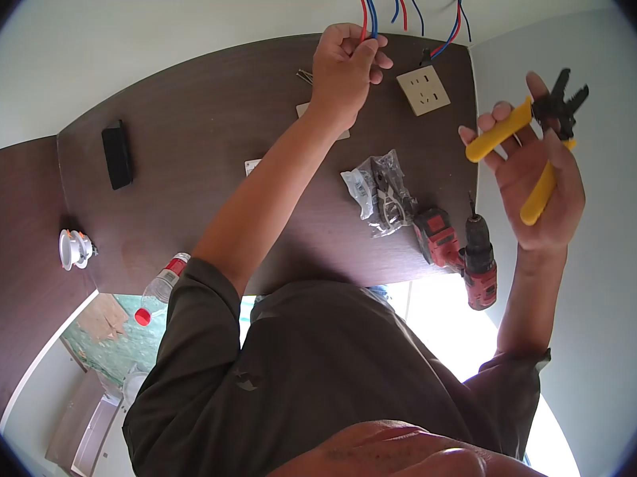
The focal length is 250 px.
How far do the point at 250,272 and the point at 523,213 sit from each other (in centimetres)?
29.9

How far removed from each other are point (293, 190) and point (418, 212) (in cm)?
34.3

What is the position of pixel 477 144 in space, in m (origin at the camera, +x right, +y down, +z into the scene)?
(0.145, -0.085, 0.175)

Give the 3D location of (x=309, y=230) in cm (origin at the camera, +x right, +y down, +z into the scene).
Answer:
(-2.0, -1.7, 53.4)

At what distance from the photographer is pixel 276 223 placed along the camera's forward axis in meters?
0.291

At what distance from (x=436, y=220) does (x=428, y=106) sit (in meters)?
0.234

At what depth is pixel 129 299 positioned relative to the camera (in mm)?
1522

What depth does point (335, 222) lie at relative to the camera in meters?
0.518

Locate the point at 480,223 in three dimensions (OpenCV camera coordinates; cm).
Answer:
(21.8, -1.8, 27.6)

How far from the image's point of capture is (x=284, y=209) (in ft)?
0.936

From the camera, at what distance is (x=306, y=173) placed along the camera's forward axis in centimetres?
26.9

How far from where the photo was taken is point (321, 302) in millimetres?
404

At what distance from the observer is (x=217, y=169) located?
44.3cm

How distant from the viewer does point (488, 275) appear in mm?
295

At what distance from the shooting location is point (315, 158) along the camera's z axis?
0.862 ft

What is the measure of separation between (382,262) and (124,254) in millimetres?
710
